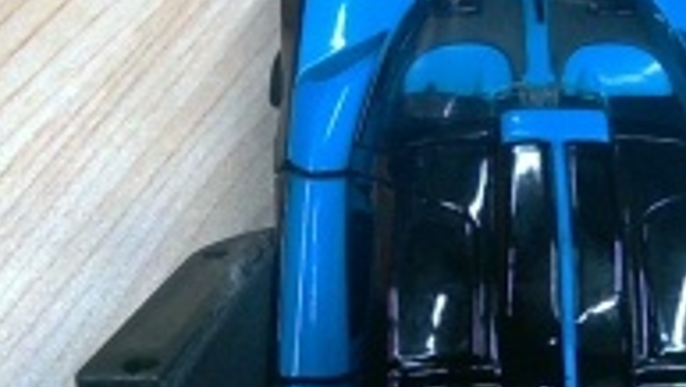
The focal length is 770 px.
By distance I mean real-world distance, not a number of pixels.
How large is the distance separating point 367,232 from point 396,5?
0.028m

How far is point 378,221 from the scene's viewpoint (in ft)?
0.270

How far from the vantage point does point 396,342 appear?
0.076 metres

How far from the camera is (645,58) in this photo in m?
0.084

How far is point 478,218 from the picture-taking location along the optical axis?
0.253 feet

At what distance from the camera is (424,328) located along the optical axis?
0.246 feet

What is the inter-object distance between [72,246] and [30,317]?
12mm

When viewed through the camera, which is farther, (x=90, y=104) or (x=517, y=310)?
(x=90, y=104)

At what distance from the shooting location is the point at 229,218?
12.0cm

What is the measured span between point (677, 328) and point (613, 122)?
0.023 m

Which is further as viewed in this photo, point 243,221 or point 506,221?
point 243,221

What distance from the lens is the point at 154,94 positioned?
12.9 centimetres

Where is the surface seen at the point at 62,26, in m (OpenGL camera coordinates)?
(-0.044, 0.026, -0.135)

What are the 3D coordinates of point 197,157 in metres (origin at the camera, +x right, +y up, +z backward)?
(-0.022, 0.005, -0.124)

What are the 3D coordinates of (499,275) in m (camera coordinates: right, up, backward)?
(0.015, -0.008, -0.074)

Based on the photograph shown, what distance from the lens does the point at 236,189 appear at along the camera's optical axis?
0.399ft

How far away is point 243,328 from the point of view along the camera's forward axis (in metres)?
0.079

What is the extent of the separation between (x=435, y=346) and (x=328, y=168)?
25 mm

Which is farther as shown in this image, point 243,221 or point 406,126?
point 243,221
